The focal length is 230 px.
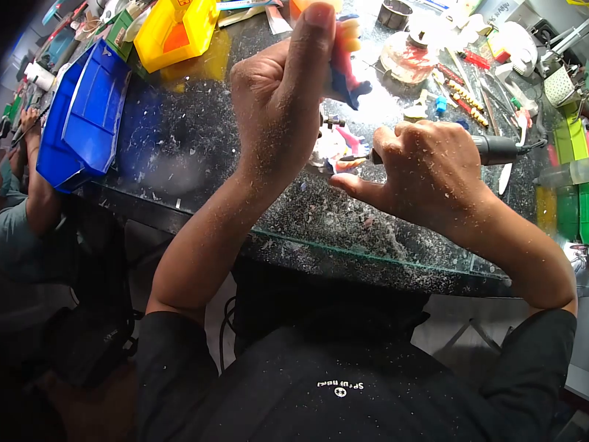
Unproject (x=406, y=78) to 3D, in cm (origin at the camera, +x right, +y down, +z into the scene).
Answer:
(14.3, -19.1, 23.1)

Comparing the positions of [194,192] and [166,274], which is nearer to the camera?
[166,274]

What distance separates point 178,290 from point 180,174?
142 millimetres

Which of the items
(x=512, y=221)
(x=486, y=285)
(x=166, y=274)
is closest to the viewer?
(x=512, y=221)

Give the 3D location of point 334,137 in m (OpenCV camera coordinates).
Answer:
(0.040, -0.085, 0.217)

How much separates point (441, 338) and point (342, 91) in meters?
1.36

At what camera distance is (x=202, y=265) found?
193mm

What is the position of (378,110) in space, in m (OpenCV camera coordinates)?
(0.107, -0.145, 0.257)

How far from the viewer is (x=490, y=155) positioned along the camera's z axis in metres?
0.14

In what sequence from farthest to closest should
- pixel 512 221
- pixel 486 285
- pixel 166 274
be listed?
pixel 486 285 → pixel 166 274 → pixel 512 221

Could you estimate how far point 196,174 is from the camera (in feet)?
0.85

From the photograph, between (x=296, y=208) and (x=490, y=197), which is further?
(x=296, y=208)

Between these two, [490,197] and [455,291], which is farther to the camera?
[455,291]

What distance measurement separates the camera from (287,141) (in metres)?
0.12

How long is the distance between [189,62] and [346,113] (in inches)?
10.27

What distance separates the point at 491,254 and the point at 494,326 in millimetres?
1703

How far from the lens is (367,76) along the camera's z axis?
0.923ft

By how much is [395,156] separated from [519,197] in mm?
301

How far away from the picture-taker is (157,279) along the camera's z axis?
21.6 centimetres

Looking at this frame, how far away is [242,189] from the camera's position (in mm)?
157

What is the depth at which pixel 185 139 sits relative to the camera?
25.9 cm

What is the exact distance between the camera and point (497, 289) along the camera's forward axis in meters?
0.23

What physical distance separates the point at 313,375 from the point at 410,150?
244mm
